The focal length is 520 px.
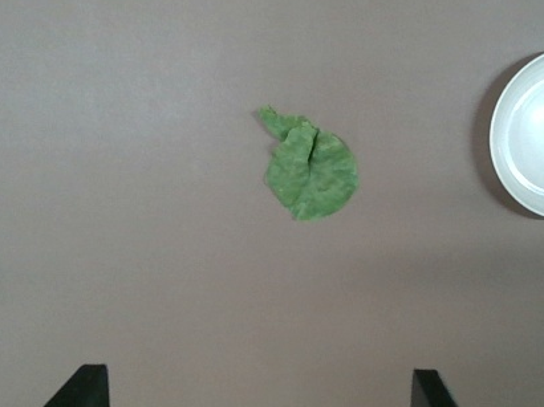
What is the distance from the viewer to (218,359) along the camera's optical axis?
0.65 meters

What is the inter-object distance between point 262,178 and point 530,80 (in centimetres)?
32.6

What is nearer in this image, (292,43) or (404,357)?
(292,43)

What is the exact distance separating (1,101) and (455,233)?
56.0cm

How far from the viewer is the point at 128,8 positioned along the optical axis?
1.938 feet

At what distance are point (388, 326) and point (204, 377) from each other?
237 mm

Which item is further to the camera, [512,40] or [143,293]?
[143,293]

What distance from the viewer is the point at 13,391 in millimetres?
664

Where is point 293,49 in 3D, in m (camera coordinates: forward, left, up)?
(0.589, -0.026, 0.177)

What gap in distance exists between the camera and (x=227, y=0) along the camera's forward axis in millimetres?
584

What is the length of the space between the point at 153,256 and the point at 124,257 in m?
0.04

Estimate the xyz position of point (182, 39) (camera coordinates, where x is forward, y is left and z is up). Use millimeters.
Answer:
(593, 102, 189)

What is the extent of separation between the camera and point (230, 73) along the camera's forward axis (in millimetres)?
596

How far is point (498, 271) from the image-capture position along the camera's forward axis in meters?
0.61

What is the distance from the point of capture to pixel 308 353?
639 millimetres

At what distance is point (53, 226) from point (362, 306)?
0.39 m

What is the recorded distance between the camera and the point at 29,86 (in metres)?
0.61

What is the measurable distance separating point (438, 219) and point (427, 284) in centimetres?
8.1

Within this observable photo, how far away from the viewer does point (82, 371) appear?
0.480ft

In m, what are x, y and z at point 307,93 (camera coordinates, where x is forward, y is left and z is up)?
(0.595, -0.041, 0.128)
